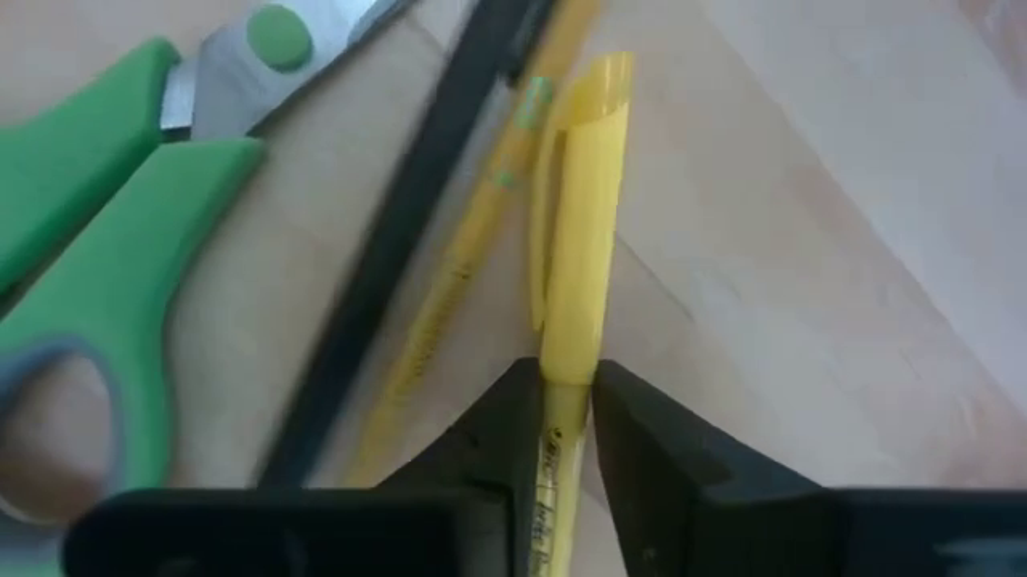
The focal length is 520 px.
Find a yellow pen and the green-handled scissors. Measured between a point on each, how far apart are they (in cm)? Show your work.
Yellow pen: pixel (586, 125), depth ≈ 8.9 cm
Green-handled scissors: pixel (90, 167), depth ≈ 7.9 cm
Gap in the image plane ≈ 7.8 cm
Depth gap = 8.9 − 7.9 = 1.0 cm
Total distance = √(gap in the image plane² + depth gap²) = √(7.8² + 1.0²) = 7.9 cm
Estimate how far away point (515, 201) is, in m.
0.09
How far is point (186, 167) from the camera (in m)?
0.08
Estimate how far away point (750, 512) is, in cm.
4.8
